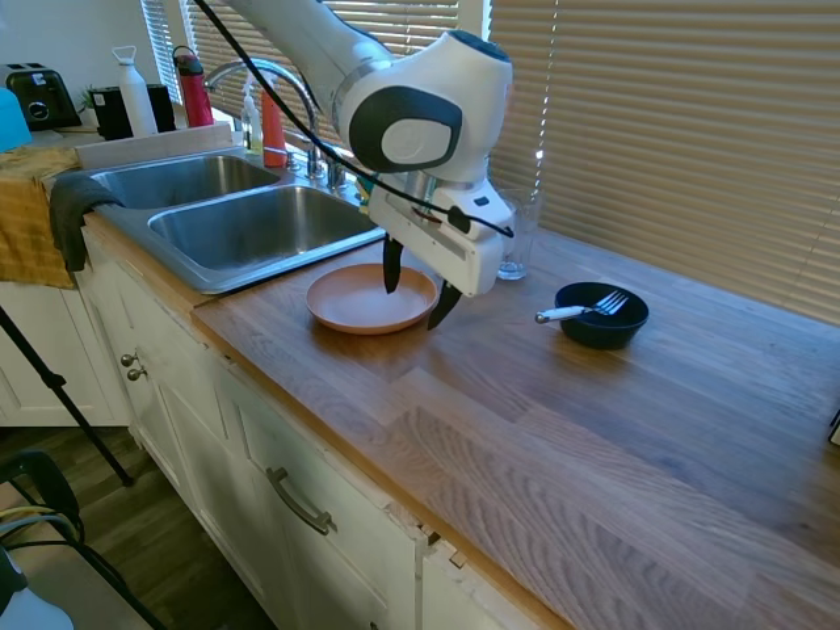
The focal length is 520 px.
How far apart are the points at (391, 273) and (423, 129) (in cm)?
26.2
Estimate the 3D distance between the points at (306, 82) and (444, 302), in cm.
29.1
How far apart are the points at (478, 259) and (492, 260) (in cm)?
2.1
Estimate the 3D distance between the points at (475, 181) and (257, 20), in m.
0.255
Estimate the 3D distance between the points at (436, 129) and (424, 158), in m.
0.029
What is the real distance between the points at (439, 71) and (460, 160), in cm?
9.3
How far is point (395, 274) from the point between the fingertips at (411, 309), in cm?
5.2
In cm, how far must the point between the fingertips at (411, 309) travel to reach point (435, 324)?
5.3
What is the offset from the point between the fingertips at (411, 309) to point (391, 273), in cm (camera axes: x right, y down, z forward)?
-2.7, -4.8, -1.4
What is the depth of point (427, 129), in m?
0.471
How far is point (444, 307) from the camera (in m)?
0.655
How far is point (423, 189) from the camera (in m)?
0.560
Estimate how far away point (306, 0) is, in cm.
47.3
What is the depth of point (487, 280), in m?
0.589
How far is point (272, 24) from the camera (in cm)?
47.1
